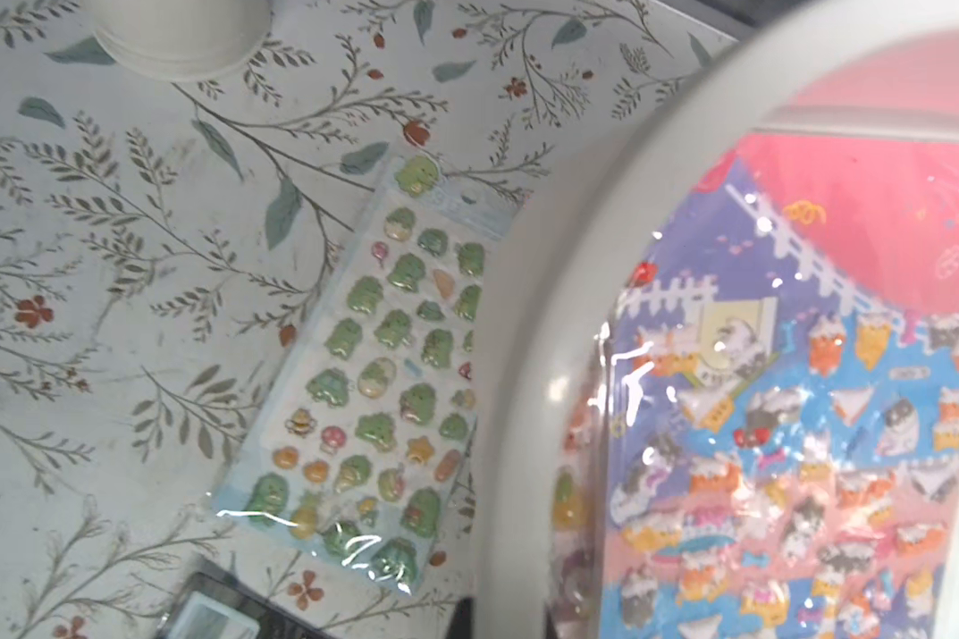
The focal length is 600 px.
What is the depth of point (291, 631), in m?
0.25
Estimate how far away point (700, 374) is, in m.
0.11
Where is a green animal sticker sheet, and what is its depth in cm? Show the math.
Position in the image: (351, 458)
Endpoints: (309, 553), (490, 190)
Span in pixels = √((490 - 309)² + (553 - 190)²) = 406 px
Actual span ≈ 19.6 cm
Distance from the camera = focal length × actual span / span in pixels = 600 × 19.6 / 406 = 29.0 cm
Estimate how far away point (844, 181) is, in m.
0.11
